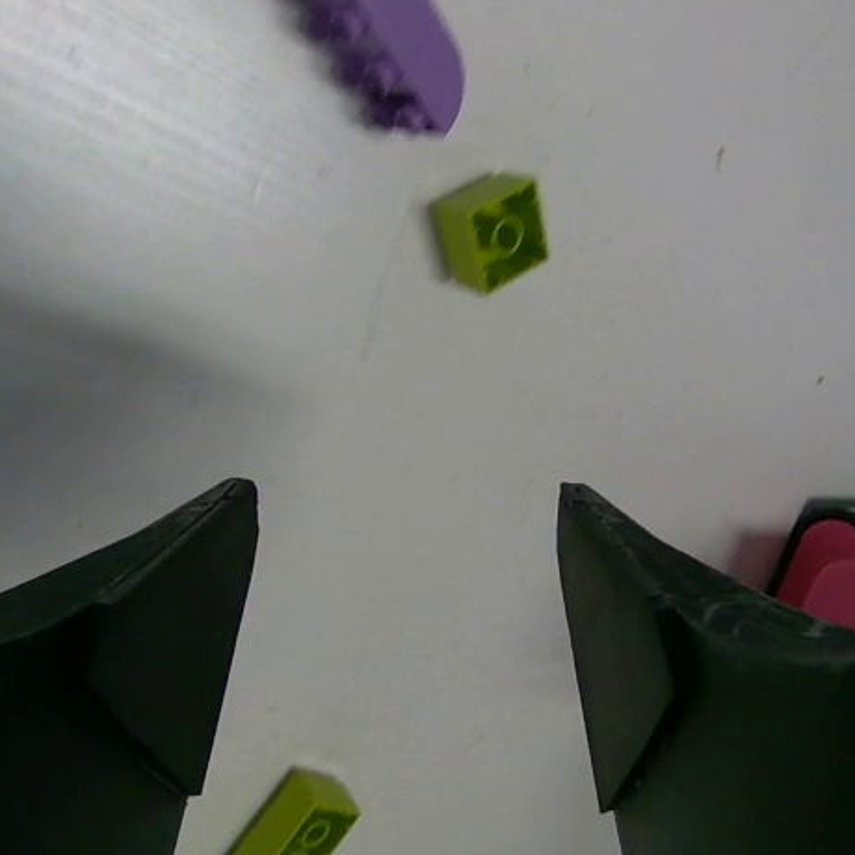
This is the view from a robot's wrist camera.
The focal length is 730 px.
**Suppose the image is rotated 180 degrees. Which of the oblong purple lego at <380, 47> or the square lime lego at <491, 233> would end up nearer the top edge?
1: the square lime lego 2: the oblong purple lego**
1

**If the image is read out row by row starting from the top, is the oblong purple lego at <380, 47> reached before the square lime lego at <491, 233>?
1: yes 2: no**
1

